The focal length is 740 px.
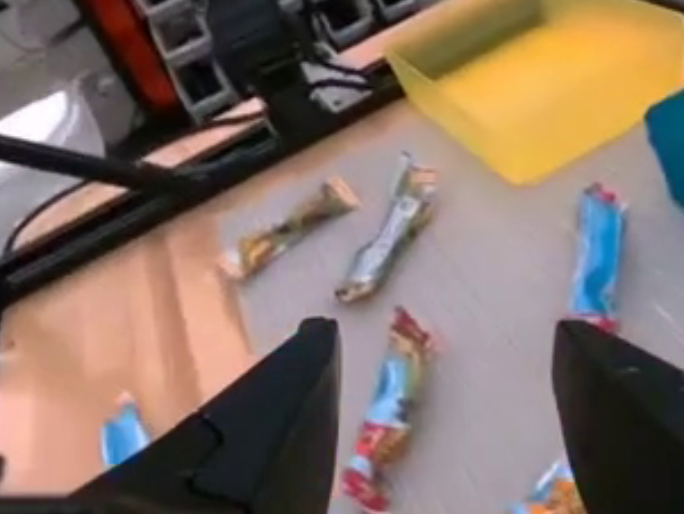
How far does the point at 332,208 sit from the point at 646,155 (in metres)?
0.27

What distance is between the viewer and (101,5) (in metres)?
2.60

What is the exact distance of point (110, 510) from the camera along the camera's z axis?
36 mm

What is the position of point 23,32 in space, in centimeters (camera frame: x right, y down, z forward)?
(-121.1, -85.6, 282.6)

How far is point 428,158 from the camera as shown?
2.215 feet

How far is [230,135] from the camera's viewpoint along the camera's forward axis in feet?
2.89

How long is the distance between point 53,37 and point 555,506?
2.88 meters

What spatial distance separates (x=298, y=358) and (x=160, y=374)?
531mm

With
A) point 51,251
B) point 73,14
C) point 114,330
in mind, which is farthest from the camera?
point 73,14

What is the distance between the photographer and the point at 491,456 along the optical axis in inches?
16.52

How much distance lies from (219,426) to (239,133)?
0.78m

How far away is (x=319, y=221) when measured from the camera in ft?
2.18

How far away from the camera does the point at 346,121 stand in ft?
2.56

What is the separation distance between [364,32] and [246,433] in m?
2.48

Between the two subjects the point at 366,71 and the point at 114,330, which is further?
the point at 366,71

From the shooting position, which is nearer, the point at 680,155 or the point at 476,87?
the point at 680,155

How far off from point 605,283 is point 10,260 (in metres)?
0.63

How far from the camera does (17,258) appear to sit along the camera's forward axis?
0.81 meters

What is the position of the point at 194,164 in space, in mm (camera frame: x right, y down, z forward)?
(-156, -99, 791)

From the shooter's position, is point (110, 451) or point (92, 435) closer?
point (110, 451)

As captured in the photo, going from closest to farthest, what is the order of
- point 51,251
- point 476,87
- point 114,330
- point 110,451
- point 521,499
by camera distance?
1. point 521,499
2. point 110,451
3. point 114,330
4. point 476,87
5. point 51,251

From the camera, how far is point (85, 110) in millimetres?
2042

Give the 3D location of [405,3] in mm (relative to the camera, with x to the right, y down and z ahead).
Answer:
(216, -854, 2438)
